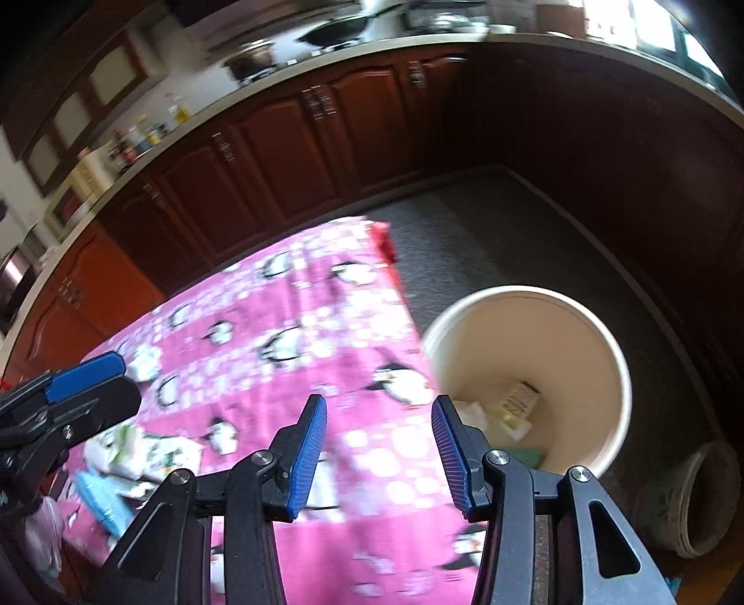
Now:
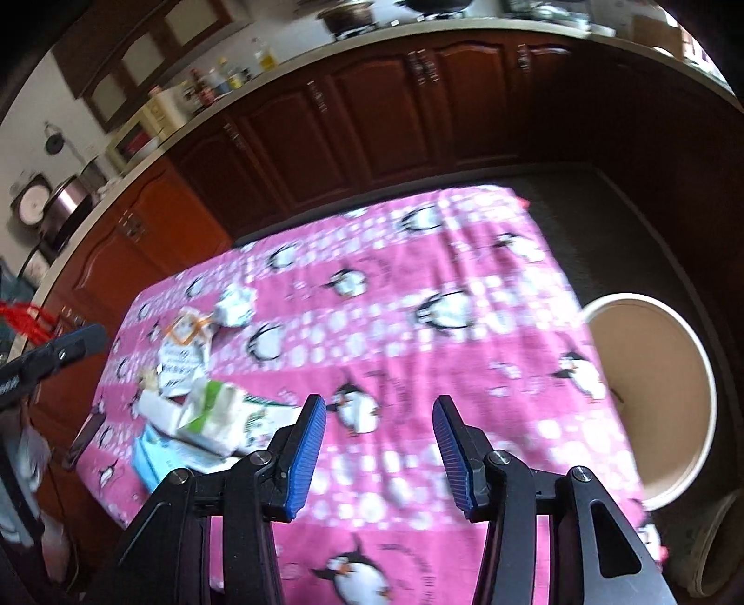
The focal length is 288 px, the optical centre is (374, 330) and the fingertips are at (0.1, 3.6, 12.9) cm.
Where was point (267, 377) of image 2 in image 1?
[168, 419]
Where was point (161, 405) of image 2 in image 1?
[98, 450]
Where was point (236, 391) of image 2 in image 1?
[136, 429]
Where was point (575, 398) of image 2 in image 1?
[388, 407]
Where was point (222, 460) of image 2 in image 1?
[135, 484]
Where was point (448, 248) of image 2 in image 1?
[291, 288]
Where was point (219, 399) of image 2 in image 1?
[127, 437]
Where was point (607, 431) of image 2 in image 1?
[425, 435]
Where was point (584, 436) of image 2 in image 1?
[392, 443]
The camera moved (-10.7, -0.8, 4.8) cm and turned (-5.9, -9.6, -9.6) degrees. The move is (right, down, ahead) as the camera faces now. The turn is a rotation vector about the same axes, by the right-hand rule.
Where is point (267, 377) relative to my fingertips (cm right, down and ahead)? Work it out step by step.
In image 1: (168, 419)
Lens distortion: too large to triangulate
Depth by eye ≈ 27.5 cm
Right of the camera ≈ -10.9 cm
Down from the camera ≈ 4.7 cm
From the fingertips = (right, down, depth) - fingertips = (-10.9, 4.7, 27.5) - (0.1, 3.6, 12.9) = (-11.0, 1.1, 14.6) cm
Between the fingers? no
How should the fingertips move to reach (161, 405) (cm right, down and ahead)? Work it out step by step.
In image 1: (98, 450)
Lens distortion: too large to triangulate
Depth by eye ≈ 22.9 cm
Right of the camera ≈ -22.0 cm
Down from the camera ≈ 7.7 cm
From the fingertips = (right, down, depth) - fingertips = (-22.0, 7.7, 22.9) - (0.1, 3.6, 12.9) = (-22.1, 4.1, 10.0) cm
Between the fingers? no
